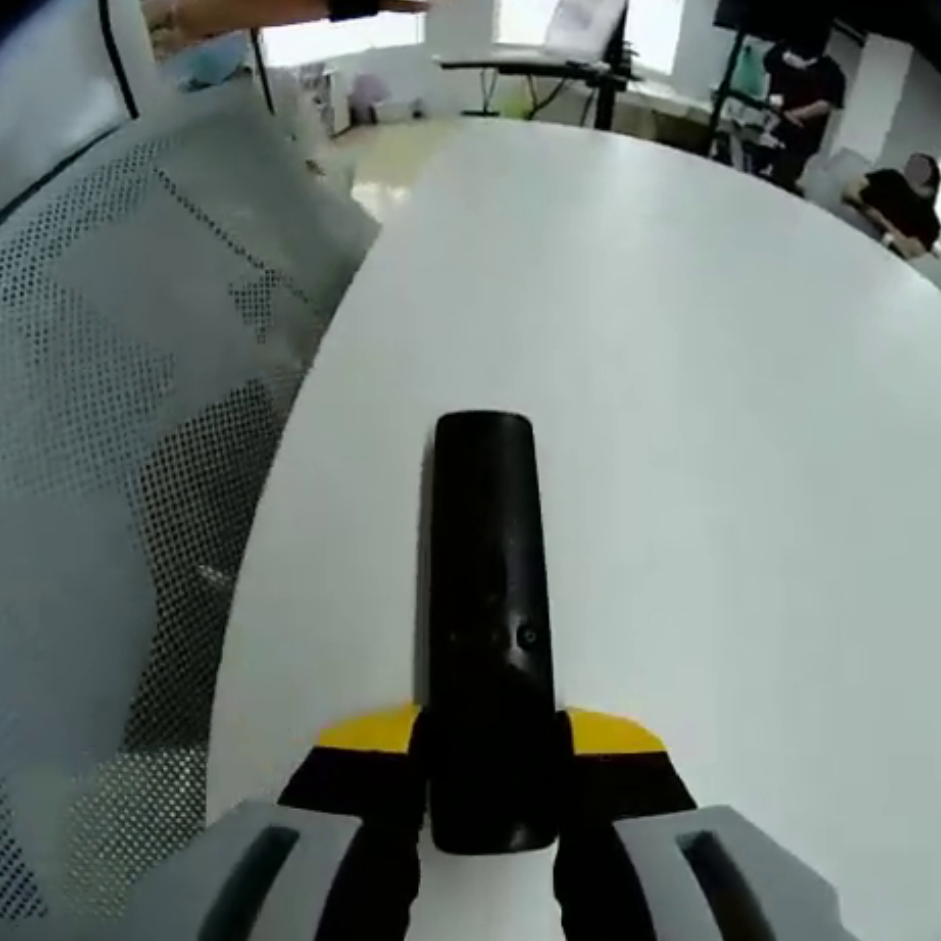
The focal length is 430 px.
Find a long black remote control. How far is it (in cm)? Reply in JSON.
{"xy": [490, 707], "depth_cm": 10.5}
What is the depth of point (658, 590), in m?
0.150
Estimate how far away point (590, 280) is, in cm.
23.7
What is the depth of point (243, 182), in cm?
18.2
